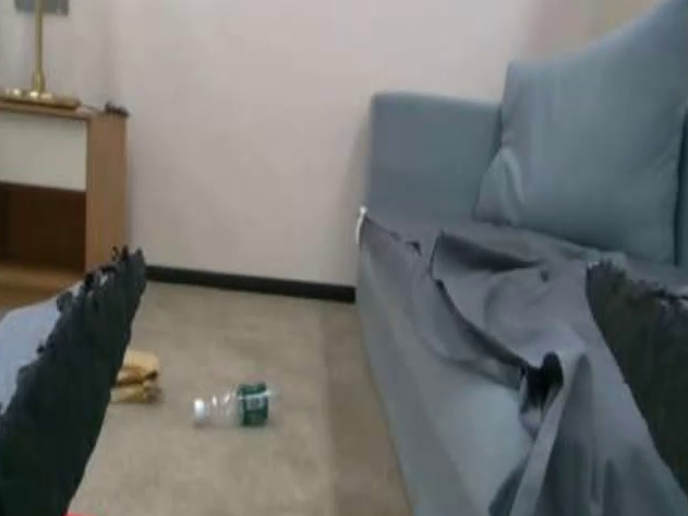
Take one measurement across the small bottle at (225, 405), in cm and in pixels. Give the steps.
Physical size ≈ 15.4 cm
Endpoints: (193, 405), (269, 405)
Size in the image = 269 - 193 = 76 px
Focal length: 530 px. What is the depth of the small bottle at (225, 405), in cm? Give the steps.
Distance = focal length * physical size / size in the image = 530 * 15.4 / 76 = 107.4 cm
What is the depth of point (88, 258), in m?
1.528
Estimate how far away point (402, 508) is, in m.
0.919
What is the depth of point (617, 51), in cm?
128.2
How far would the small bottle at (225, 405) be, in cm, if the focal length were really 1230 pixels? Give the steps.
Distance = focal length * physical size / size in the image = 1230 * 15.4 / 76 = 249.2 cm
